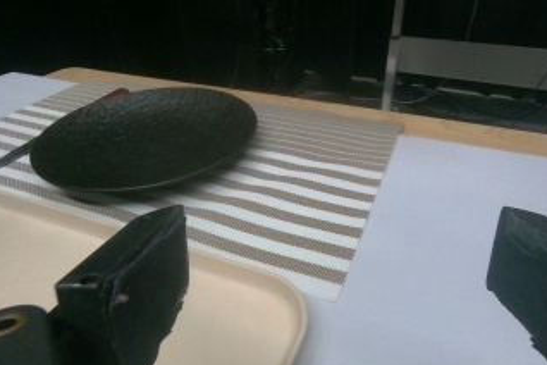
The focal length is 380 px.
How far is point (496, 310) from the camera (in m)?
0.223
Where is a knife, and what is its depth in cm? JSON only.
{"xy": [12, 155], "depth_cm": 37.0}
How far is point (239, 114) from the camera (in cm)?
39.4
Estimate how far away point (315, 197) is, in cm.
31.1
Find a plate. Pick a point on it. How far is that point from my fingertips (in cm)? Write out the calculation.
Where the fingertips would meet: pixel (330, 228), depth: about 11.2 cm
Plate: pixel (140, 142), depth: about 37.6 cm
Ahead = object depth - fingertip depth = 37.6 - 11.2 = 26.4 cm
Right of the fingertips: about -17.0 cm
Down from the fingertips: about -7.1 cm
Total distance = sqrt(ahead^2 + right^2 + down^2) = sqrt(26.4^2 + (-17.0)^2 + (-7.1)^2) = 32.2 cm
